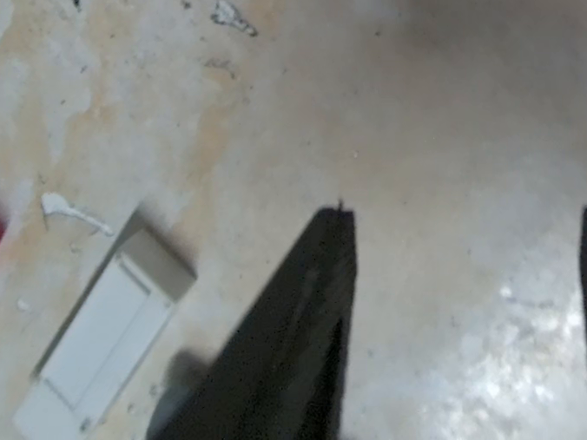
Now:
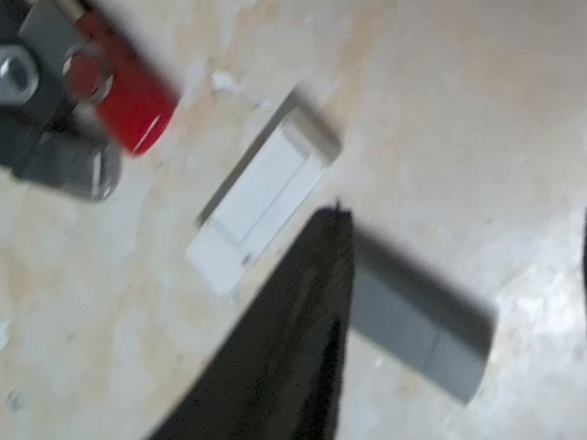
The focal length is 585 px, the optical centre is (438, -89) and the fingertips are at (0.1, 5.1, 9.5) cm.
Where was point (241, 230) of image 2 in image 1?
[77, 389]
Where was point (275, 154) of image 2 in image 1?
[112, 292]
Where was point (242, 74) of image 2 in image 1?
[76, 193]
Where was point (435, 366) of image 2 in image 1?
out of view
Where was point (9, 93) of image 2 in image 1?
out of view
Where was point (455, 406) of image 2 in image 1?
out of view
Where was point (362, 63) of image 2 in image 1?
[214, 172]
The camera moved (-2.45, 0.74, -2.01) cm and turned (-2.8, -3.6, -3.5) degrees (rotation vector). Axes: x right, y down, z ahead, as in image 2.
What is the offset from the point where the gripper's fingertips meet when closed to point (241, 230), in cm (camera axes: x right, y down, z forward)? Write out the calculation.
Same point in image 1: (77, 389)
Lens distortion: small
With the camera's turn undone = (77, 389) rotated by (2.8, 3.6, 3.5) degrees = (112, 307)
Disparity in x = 112 - 241 = -129 px
Pixels from centre = 112 - 438 = -326 px
Depth = (focal length × move right - pixels from centre × move ahead) / disparity = (585 × (-2.45) - (-326) × (-2.01)) / (-129) = (-1433.25 - 655.26) / (-129) = -2088.51 / (-129) = 16.2 cm
Right of the camera ≈ -5.4 cm
Down from the camera ≈ 8.3 cm
From the fingertips = (right, down, depth) - fingertips = (-5.4, 8.3, 16.2) - (0.1, 5.1, 9.5) = (-5.5, 3.2, 6.7) cm
Between the fingers? no
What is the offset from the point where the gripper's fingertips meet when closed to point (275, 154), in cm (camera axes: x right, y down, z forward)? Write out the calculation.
Same point in image 1: (112, 292)
Lens distortion: small
With the camera's turn undone = (112, 292) rotated by (2.8, 3.6, 3.5) degrees = (147, 223)
Disparity in x = 147 - 275 = -128 px
Pixels from centre = 147 - 438 = -291 px
Depth = (focal length × move right - pixels from centre × move ahead) / disparity = (585 × (-2.45) - (-291) × (-2.01)) / (-128) = (-1433.25 - 584.91) / (-128) = -2018.16 / (-128) = 15.8 cm
Right of the camera ≈ -4.4 cm
Down from the camera ≈ 6.1 cm
From the fingertips = (right, down, depth) - fingertips = (-4.4, 6.1, 15.8) - (0.1, 5.1, 9.5) = (-4.5, 1.0, 6.3) cm
Between the fingers? no
